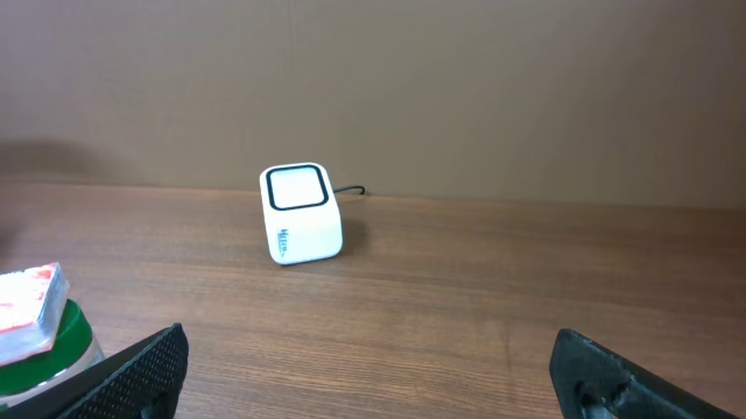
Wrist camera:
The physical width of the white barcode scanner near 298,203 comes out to 8.5 cm.
